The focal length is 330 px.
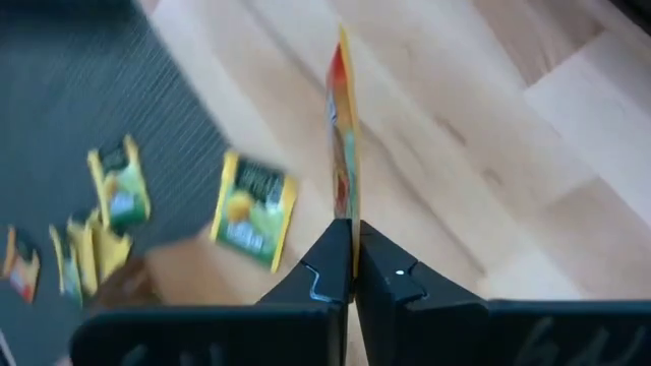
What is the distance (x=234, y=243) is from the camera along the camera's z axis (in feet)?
0.858

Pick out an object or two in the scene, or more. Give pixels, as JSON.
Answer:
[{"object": "orange sachet", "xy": [343, 153]}]

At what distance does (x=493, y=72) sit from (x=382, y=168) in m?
0.082

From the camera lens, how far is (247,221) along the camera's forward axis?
9.96 inches

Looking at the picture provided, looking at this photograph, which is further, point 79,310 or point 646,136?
point 79,310

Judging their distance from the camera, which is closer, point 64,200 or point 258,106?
point 258,106

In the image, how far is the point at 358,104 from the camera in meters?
0.214

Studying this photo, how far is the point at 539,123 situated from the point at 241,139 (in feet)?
0.640

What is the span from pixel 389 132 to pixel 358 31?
6.8 cm

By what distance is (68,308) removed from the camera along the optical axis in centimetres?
37.9

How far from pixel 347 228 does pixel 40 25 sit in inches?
17.26

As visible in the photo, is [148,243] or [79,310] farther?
[79,310]

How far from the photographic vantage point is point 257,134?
24.8cm

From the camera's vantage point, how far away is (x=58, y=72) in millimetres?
345

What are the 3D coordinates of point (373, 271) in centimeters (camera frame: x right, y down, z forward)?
(1.2, 2.1, 7.7)

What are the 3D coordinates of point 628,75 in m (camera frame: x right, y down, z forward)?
(0.146, -0.051, 0.157)

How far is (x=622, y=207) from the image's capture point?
162 mm

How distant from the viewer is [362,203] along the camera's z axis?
21.8 cm
